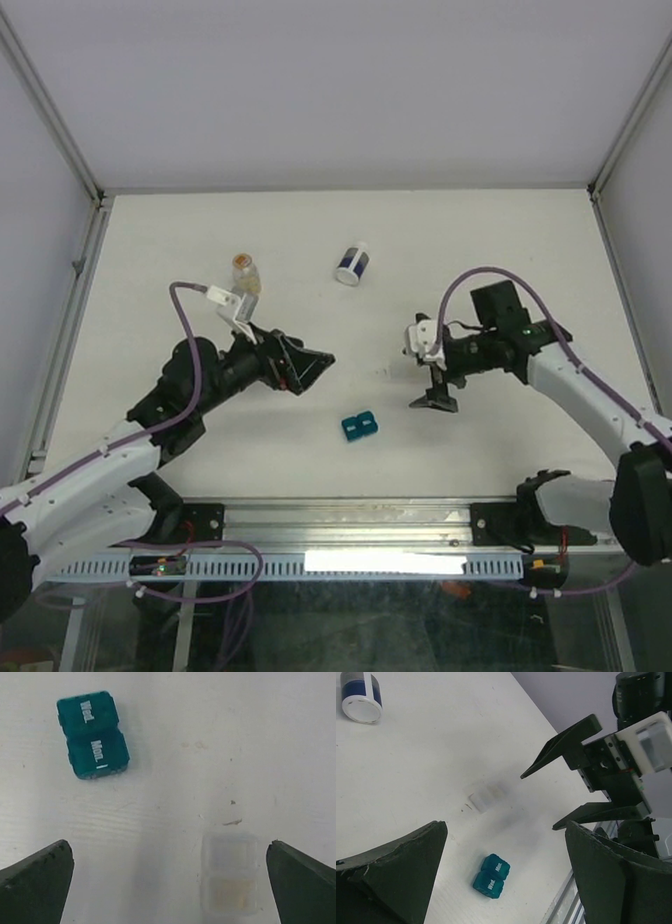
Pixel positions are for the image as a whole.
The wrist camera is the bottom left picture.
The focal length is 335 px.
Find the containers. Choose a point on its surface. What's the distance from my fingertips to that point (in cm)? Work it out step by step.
Where the fingertips would meet: pixel (170, 848), depth ≈ 14.9 cm
Containers: pixel (230, 873), depth ≈ 26.0 cm
Ahead = object depth - fingertip depth = 26.0 - 14.9 = 11.1 cm
Right of the fingertips ≈ 4.6 cm
Down from the fingertips ≈ 3.3 cm
Straight-line distance = √(ahead² + right² + down²) = √(11.1² + 4.6² + 3.3²) = 12.5 cm
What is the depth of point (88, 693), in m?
0.261
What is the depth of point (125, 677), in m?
0.268
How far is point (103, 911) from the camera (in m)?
0.242
